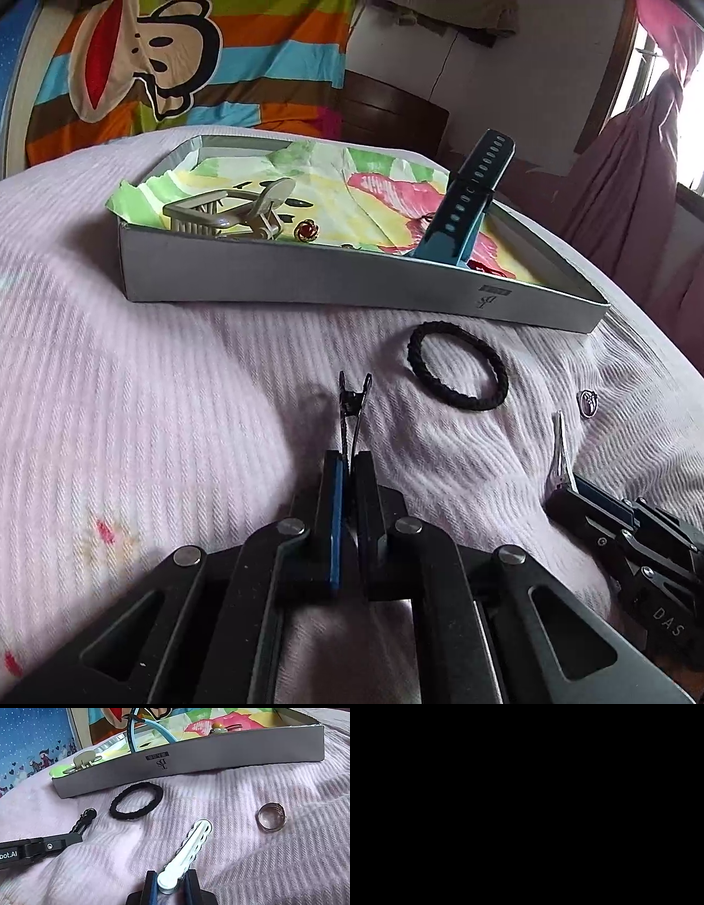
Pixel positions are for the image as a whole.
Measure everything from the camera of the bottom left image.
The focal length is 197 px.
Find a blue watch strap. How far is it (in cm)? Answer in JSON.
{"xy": [134, 712], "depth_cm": 17.3}
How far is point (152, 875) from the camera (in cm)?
10.5
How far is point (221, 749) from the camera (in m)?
0.16
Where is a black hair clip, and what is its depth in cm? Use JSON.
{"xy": [85, 819], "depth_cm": 19.5}
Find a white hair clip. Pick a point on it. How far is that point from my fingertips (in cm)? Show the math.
Where the fingertips would meet: at (169, 881), depth ≈ 12.9 cm
White hair clip: at (188, 855), depth ≈ 11.7 cm
Ahead = object depth − fingertip depth = 11.7 − 12.9 = -1.2 cm
Right of the fingertips ≈ 1.1 cm
Down from the fingertips ≈ -1.9 cm
Distance = √(ahead² + right² + down²) = √((-1.2)² + 1.1² + (-1.9)²) = 2.5 cm
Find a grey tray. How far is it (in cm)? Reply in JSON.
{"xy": [230, 756], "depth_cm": 16.0}
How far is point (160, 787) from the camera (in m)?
0.18
